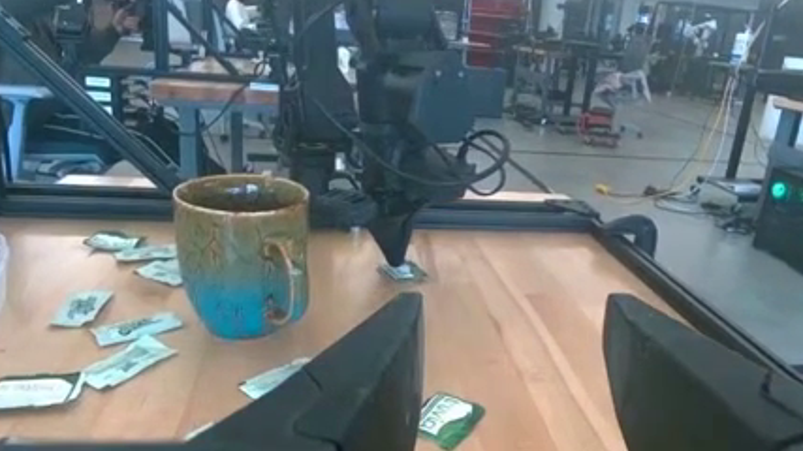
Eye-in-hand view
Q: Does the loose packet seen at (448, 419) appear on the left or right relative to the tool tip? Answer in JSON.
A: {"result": "left"}
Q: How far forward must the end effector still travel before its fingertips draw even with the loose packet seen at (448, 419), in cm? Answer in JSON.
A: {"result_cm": 23.8}
